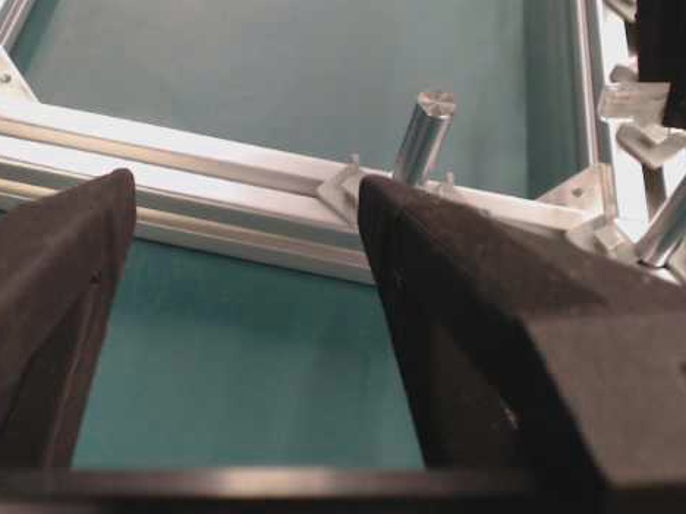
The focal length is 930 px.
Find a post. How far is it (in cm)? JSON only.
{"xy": [436, 104], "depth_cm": 28.3}
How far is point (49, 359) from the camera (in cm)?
12.3
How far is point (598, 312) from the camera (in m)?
0.08
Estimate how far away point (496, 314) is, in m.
0.09
